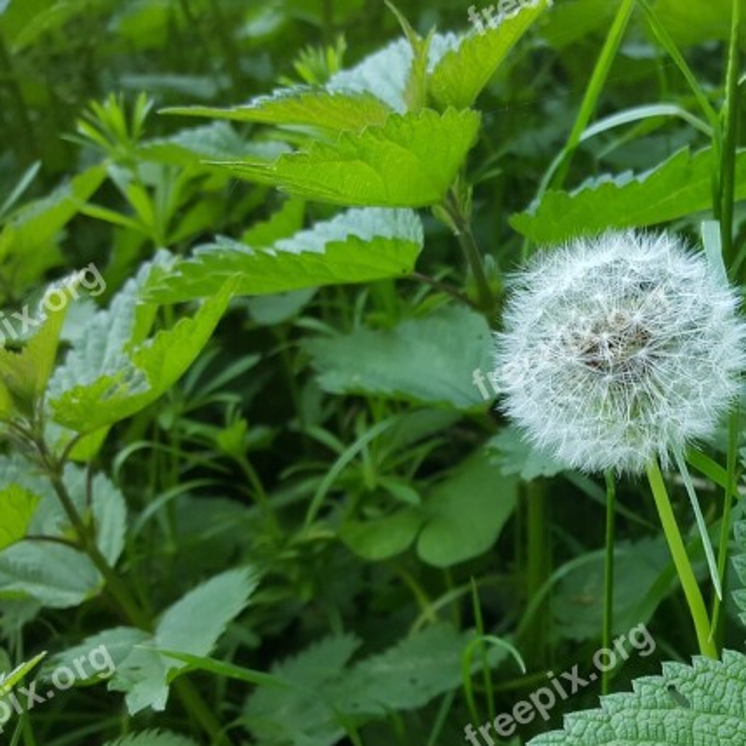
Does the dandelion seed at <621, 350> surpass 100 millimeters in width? No
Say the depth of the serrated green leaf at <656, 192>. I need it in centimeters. The serrated green leaf at <656, 192> sits about 36.9 centimeters away.
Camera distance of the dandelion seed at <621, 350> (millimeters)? Depth: 335 millimeters.
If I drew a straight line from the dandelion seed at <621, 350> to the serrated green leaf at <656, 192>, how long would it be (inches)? Just about 1.8 inches.
